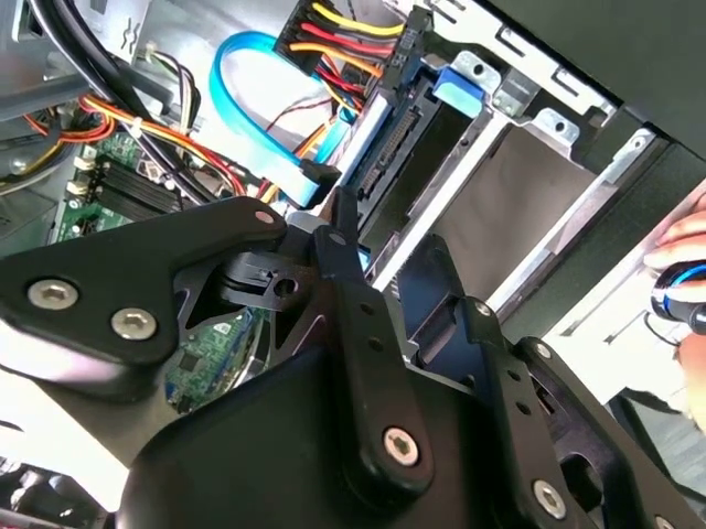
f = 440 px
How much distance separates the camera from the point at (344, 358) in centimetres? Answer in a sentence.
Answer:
In camera coordinates, the point at (344, 358) has a depth of 7.6 cm.
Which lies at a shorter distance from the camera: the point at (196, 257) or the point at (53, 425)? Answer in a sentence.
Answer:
Between the point at (196, 257) and the point at (53, 425), the one closer to the camera is the point at (53, 425).
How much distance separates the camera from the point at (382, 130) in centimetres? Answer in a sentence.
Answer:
Looking through the camera, the point at (382, 130) is about 16.5 cm away.
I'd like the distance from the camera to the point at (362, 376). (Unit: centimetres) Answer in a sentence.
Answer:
The distance between the lens and the point at (362, 376) is 7.3 cm.
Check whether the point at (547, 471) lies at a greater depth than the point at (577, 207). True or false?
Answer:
False.
